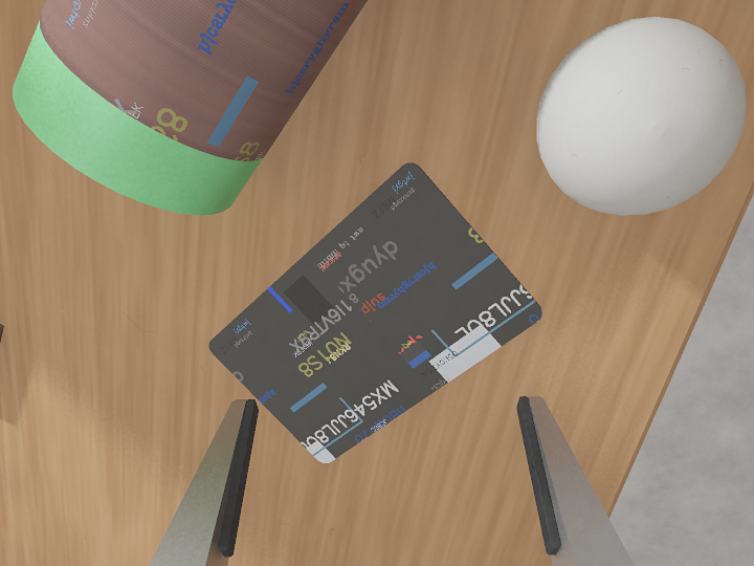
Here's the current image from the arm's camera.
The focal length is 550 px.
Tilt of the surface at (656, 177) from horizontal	25°
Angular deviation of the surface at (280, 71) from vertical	27°
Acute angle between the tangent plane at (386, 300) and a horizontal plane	0°
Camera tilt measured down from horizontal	66°
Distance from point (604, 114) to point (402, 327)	3.1 inches
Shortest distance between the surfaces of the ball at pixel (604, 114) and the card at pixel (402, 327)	1.0 inches
